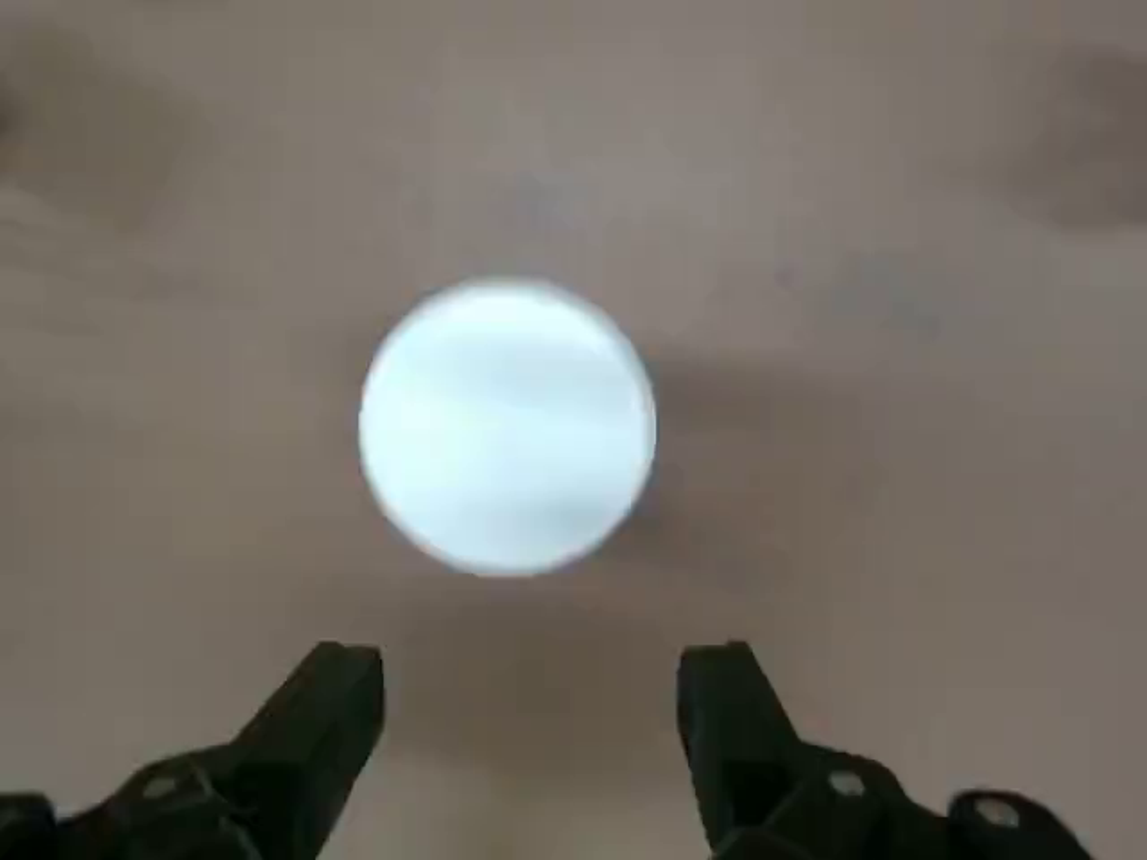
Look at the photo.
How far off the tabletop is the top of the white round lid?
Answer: 1.0 inches
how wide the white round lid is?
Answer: 6.9 inches
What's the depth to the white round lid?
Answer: 16.1 inches
